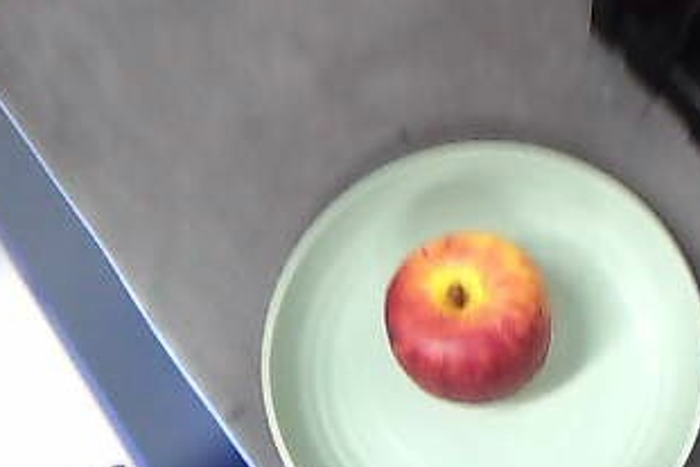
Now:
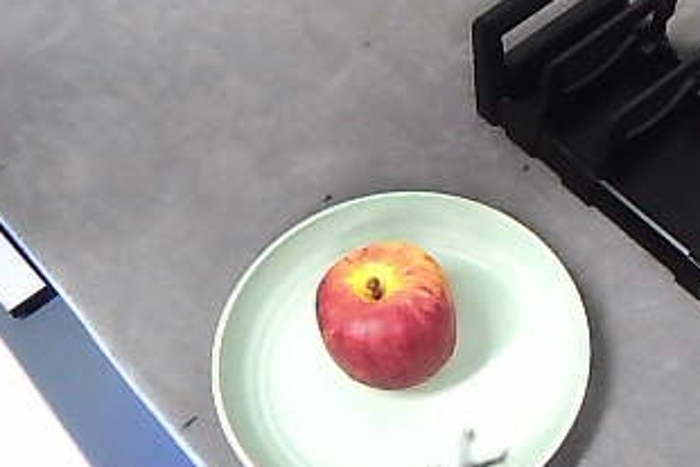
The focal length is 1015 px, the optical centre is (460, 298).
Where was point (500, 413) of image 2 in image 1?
[593, 436]
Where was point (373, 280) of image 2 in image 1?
[456, 286]
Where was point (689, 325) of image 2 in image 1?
out of view
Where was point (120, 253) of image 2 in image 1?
[158, 189]
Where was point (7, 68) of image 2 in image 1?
out of view
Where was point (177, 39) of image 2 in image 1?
out of view
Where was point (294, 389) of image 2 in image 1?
[356, 385]
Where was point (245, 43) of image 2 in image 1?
out of view
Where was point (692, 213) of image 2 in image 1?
out of view
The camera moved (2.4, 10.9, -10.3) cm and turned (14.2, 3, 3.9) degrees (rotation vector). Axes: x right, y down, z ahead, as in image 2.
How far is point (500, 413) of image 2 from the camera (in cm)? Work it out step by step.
Same point in image 1: (593, 436)
Lens distortion: small
Corrected for the turn = (593, 436) rotated by (-14.2, -3, -3.9) degrees = (565, 697)
Disparity in y = 697 - 413 = 284 px
Pixels from centre = 697 - 298 = 399 px
Depth = (focal length * move down - pixels from centre * move ahead) / disparity = (1015 * 10.9 - 399 * (-10.3)) / 284 = (11063.5 - (-4109.7)) / 284 = 15173.2 / 284 = 53.4 cm
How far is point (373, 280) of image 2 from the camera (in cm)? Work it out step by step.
Same point in image 1: (456, 286)
Lens distortion: small
Corrected for the turn = (456, 286) rotated by (-14.2, -3, -3.9) degrees = (410, 544)
Disparity in y = 544 - 280 = 264 px
Pixels from centre = 544 - 298 = 246 px
Depth = (focal length * move down - pixels from centre * move ahead) / disparity = (1015 * 10.9 - 246 * (-10.3)) / 264 = (11063.5 - (-2533.8)) / 264 = 13597.3 / 264 = 51.5 cm
